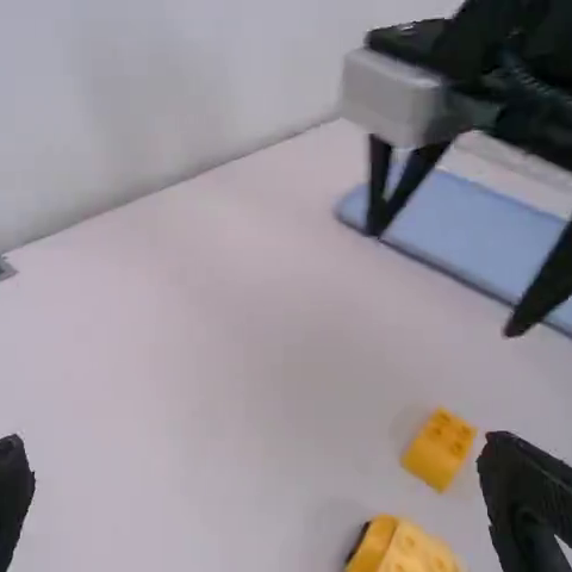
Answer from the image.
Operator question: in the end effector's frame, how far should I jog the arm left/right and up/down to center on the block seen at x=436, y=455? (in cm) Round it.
12 centimetres right, then 16 centimetres down
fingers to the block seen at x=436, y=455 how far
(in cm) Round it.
26 centimetres
